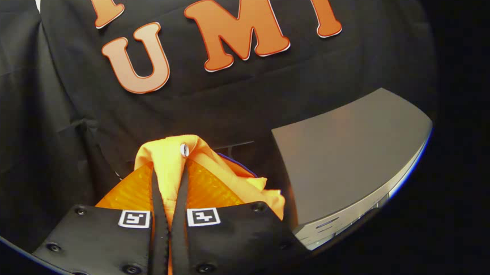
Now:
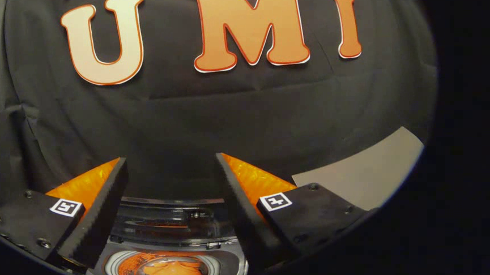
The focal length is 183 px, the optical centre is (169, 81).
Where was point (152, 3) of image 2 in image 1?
[166, 30]
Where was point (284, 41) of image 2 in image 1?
[265, 38]
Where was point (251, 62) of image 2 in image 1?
[244, 58]
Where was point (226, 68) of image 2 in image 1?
[227, 66]
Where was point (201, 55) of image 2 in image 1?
[208, 60]
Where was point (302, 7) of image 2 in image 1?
[276, 7]
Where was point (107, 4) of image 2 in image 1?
[135, 36]
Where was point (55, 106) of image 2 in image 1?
[110, 115]
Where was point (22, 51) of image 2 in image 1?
[72, 78]
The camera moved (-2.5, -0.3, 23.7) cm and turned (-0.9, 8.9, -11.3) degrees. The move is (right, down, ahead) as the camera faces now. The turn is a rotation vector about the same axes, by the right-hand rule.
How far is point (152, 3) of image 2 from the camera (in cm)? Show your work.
In image 1: (166, 30)
Lens distortion: too large to triangulate
Depth ≈ 49.5 cm
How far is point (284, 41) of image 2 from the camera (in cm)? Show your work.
In image 1: (265, 38)
Lens distortion: too large to triangulate
Depth ≈ 44.1 cm
